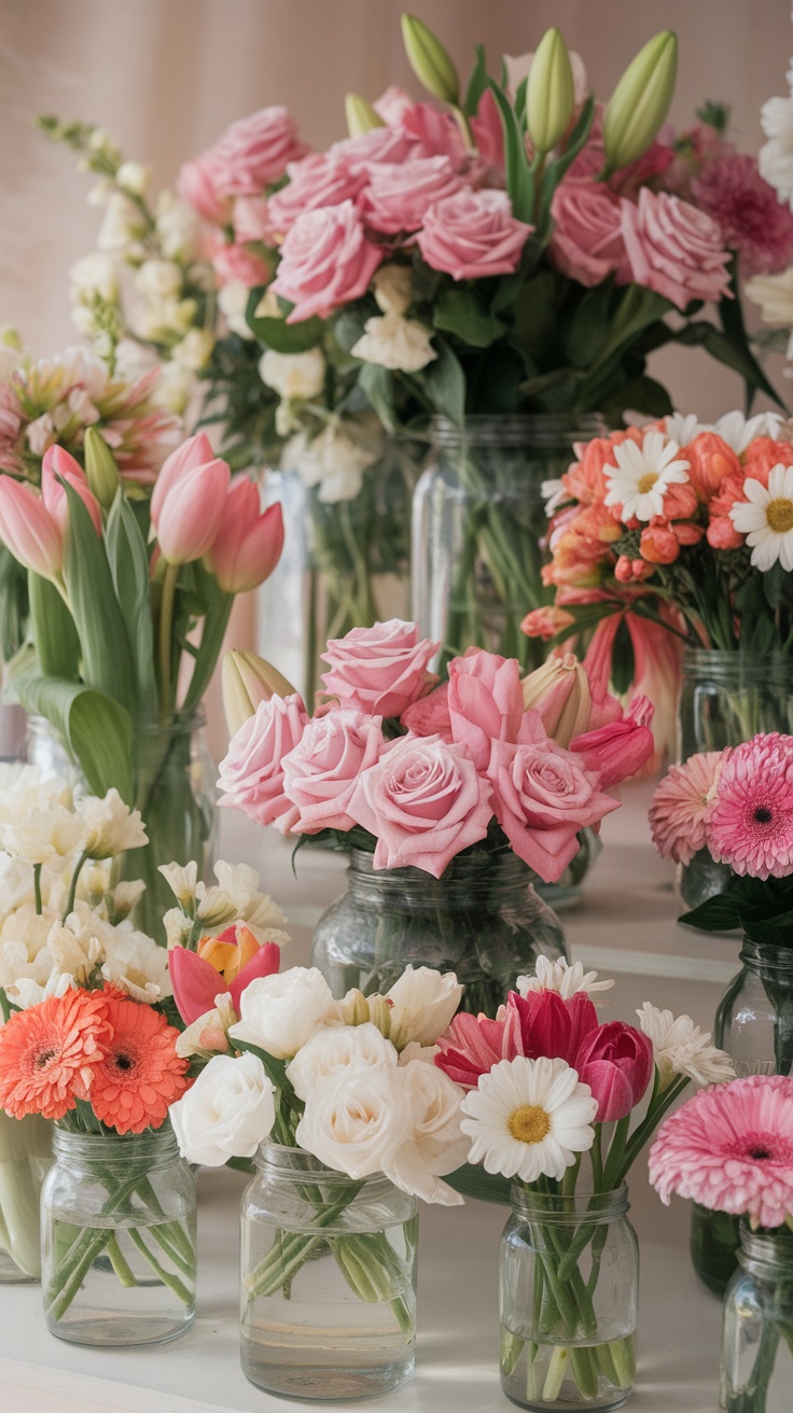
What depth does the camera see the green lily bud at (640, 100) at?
About 1.66 metres
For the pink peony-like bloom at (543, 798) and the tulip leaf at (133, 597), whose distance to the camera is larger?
The tulip leaf
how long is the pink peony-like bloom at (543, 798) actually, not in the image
About 0.08 metres
